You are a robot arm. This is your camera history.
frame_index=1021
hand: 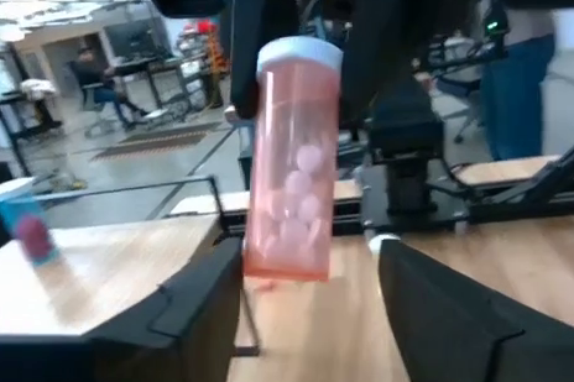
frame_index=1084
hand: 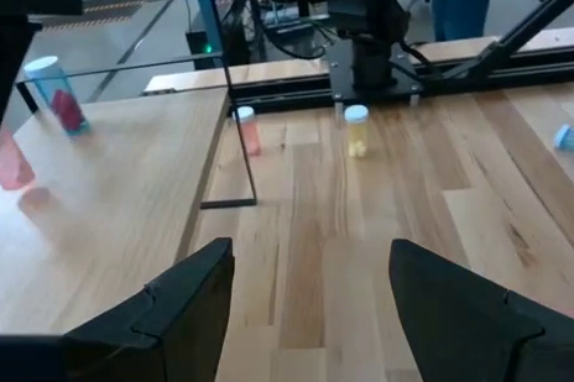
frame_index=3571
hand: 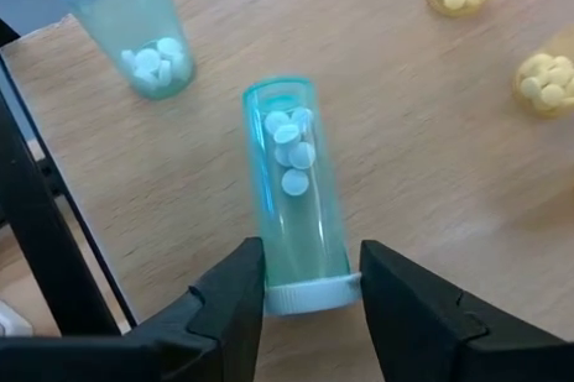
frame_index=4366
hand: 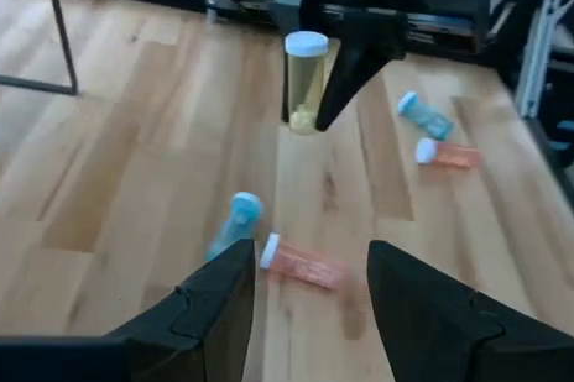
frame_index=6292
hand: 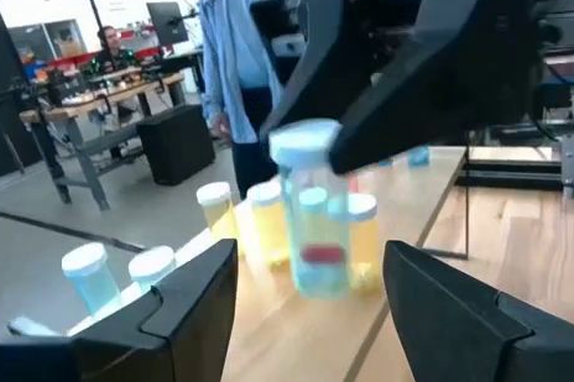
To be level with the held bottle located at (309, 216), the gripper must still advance 3.1 cm.
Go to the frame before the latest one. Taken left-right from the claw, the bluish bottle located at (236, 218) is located 4.6 cm left.
